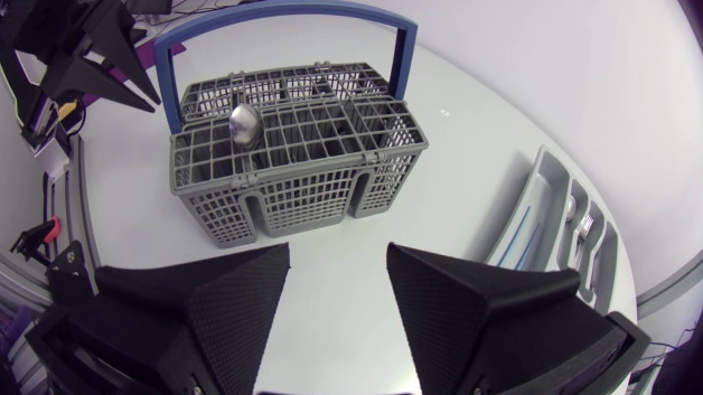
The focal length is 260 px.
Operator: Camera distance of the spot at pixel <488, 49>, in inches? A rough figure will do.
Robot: 21 inches
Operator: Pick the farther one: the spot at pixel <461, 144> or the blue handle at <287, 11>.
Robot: the spot at pixel <461, 144>
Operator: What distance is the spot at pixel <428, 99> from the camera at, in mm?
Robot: 479 millimetres
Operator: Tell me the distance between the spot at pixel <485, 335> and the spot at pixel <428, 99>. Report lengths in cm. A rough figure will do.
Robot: 51 centimetres
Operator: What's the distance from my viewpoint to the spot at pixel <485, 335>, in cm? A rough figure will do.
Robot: 5 centimetres
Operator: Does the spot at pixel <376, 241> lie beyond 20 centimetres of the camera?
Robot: yes
